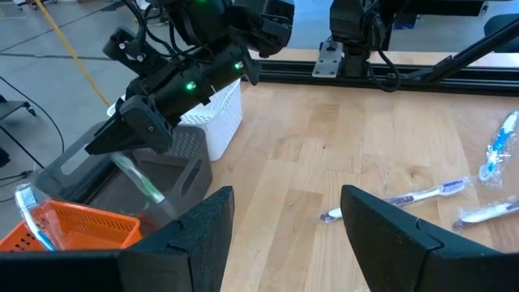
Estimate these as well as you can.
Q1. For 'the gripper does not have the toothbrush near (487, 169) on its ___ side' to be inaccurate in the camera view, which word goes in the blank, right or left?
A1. right

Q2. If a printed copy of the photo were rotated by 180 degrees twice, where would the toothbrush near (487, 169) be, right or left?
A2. right

